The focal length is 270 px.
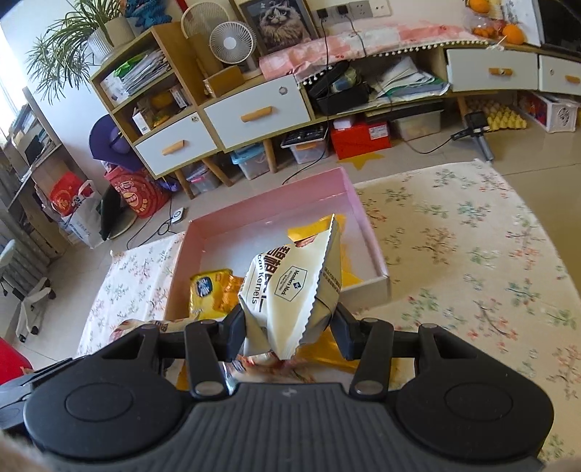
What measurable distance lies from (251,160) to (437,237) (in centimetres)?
95.7

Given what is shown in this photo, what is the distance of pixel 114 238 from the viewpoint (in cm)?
137.6

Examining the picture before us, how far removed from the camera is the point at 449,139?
86.0 centimetres

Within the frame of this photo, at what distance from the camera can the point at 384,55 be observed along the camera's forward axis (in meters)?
0.699

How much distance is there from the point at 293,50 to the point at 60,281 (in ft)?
6.639

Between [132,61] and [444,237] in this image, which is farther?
[132,61]

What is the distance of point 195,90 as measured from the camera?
0.866 meters

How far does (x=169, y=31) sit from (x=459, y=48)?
105.4 centimetres

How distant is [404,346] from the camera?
0.086 meters

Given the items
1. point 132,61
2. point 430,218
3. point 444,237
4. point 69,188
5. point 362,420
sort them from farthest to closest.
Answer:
point 69,188, point 132,61, point 430,218, point 444,237, point 362,420

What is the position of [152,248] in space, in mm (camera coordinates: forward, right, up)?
(487, -268, -2)

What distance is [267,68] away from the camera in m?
0.798

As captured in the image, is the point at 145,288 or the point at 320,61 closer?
the point at 145,288

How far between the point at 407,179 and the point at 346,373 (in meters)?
0.280

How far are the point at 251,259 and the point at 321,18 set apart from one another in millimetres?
1043

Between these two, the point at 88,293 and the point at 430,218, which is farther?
the point at 88,293

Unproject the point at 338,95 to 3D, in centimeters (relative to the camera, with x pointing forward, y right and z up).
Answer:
(81.4, 17.2, 52.1)

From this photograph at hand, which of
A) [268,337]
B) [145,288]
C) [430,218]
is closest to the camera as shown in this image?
[268,337]

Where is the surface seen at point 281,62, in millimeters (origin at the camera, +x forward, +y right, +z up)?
(778, -24, 638)

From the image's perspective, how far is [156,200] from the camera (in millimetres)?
1313

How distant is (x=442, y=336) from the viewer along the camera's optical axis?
0.079 metres

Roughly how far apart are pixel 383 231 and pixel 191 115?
0.909 m

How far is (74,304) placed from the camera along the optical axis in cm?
114.8
